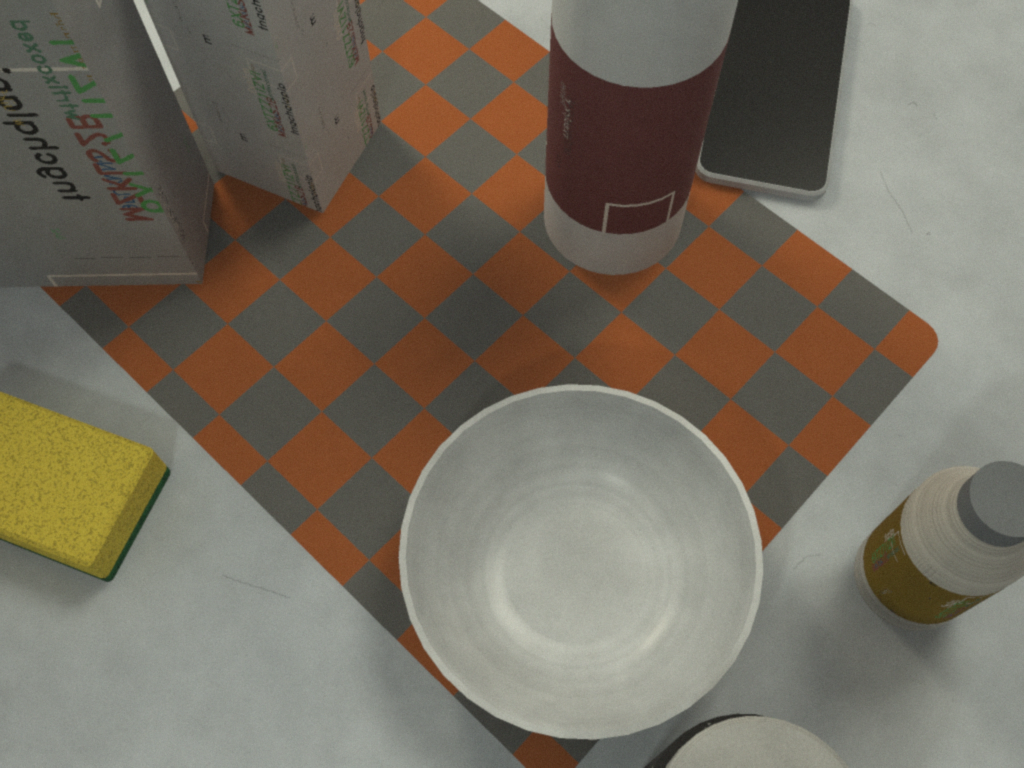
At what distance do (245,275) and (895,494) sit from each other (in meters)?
0.353

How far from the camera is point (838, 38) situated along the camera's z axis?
631 mm

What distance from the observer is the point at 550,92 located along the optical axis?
0.487 metres

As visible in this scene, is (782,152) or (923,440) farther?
(782,152)

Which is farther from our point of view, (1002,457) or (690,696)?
(1002,457)

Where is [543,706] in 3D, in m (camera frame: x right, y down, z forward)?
(0.013, 0.138, 0.456)

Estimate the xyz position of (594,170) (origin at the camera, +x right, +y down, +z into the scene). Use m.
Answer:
(0.038, -0.099, 0.495)

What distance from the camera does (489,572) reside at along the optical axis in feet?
1.645

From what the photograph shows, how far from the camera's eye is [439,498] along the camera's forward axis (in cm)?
49.0

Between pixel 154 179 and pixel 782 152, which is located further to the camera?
pixel 782 152

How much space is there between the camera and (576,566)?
50.3 cm

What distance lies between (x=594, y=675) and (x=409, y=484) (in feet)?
0.420

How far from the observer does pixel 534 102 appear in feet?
2.042

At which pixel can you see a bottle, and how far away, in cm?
(945, 546), 41.9 cm

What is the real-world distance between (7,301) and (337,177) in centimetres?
18.7

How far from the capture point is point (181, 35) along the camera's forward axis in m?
0.497

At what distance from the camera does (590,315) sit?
56.3cm

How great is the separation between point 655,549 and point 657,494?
0.026 metres
